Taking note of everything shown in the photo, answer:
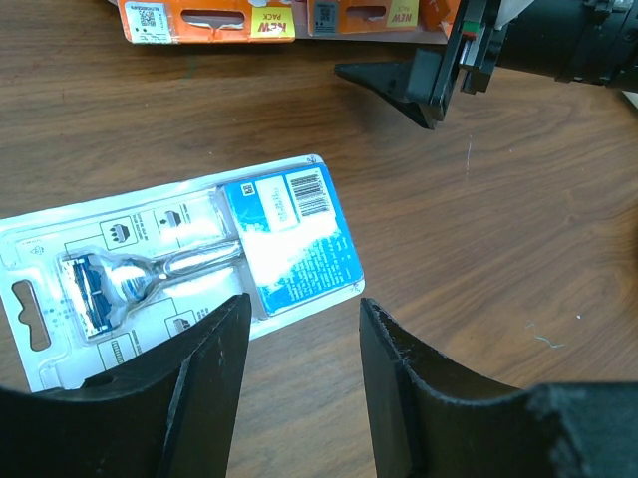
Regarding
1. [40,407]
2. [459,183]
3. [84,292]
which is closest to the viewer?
[40,407]

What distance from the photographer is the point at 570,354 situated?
36.5 cm

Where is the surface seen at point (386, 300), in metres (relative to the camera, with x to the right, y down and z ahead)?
(0.045, 0.043, 0.285)

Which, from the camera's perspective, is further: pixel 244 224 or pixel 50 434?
pixel 244 224

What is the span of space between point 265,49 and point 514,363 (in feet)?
1.058

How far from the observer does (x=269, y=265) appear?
8.97 inches

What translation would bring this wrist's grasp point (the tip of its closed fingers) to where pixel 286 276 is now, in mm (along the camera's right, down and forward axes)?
(-15, -4, 83)

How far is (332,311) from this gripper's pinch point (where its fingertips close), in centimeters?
12.0

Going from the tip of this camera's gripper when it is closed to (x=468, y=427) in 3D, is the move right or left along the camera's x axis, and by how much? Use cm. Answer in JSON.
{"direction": "right", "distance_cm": 2.5}

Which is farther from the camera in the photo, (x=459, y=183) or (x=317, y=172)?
(x=459, y=183)

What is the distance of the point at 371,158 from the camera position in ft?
0.983

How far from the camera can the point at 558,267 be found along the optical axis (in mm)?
377

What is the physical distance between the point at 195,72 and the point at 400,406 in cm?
24.7

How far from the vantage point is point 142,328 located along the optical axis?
212 millimetres

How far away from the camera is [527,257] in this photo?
36.0 cm

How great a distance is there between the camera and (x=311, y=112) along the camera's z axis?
0.930 feet

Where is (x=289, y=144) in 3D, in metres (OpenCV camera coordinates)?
(-0.025, -0.068, 0.271)

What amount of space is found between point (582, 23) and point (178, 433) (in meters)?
0.233

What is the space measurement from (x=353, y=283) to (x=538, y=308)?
210 millimetres

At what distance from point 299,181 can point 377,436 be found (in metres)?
0.172

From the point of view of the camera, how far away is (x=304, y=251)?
23.9 centimetres

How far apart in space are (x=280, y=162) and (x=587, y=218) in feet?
1.131

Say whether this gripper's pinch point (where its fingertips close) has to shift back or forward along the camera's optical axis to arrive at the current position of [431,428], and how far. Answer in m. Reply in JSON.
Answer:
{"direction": "back", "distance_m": 0.094}

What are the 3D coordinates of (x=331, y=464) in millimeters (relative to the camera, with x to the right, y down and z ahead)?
(4, 143, 248)

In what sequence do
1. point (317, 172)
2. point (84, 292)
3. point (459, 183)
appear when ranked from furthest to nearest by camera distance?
1. point (459, 183)
2. point (317, 172)
3. point (84, 292)

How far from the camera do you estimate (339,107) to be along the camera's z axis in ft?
0.966

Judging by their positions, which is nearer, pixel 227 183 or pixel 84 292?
pixel 84 292
